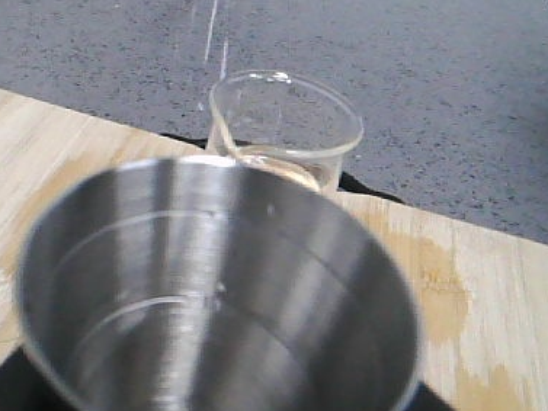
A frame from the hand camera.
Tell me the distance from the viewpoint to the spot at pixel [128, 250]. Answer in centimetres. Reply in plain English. It's about 10.9 centimeters away.
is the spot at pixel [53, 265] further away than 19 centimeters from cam no
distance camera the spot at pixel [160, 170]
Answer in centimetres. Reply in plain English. That's 10.8 centimeters.
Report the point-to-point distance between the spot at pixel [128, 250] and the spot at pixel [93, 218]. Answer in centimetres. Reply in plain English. Straight line: 1.0 centimeters.
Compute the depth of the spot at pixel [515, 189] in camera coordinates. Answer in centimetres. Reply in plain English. Estimated at 37.8 centimeters.
